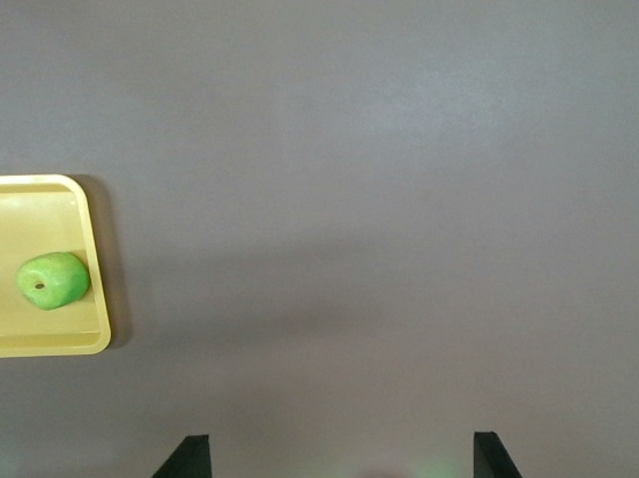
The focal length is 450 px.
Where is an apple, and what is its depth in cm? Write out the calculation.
Position in the image: (52, 282)
Edge pixels: (42, 254), (63, 305)
Apparent size = √((63 - 42)² + (305 - 254)²) = 55 px
True size ≈ 7.5 cm
Distance from the camera = focal length · true size / apparent size = 450 · 7.5 / 55 = 61.4 cm
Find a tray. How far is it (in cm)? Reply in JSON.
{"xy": [58, 338], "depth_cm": 67.7}
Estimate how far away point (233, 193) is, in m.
0.637
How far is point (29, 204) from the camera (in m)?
0.635
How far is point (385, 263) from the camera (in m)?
0.664
